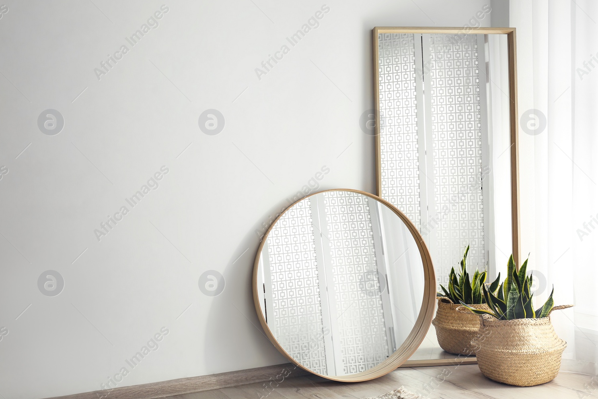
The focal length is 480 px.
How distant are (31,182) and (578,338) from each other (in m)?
2.37

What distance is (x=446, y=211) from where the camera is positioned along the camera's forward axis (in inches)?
89.7

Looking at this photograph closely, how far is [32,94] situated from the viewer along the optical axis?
180 cm

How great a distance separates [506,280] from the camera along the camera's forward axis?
1.99 meters

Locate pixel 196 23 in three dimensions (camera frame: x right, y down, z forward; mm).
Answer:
(-433, -742, 2023)

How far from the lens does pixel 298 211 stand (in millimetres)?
2117

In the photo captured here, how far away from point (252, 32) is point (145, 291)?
3.91 feet

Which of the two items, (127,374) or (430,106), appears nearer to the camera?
(127,374)

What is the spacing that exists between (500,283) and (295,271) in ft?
3.46

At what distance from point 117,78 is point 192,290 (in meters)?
0.91

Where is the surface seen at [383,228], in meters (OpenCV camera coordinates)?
(0.38, 0.13, 2.19)

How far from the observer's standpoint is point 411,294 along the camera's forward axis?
7.23 feet

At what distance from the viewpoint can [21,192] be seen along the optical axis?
5.84 feet

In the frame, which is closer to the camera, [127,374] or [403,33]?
[127,374]

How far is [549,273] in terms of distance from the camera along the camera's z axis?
2246 mm

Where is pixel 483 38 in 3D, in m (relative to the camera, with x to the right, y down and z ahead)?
(0.89, -0.78, 2.33)

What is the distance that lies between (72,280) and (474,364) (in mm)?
1776

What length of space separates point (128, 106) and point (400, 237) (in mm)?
1304

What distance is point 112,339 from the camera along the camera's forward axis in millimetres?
1886

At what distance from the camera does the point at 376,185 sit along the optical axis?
225 cm

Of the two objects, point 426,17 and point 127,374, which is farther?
point 426,17
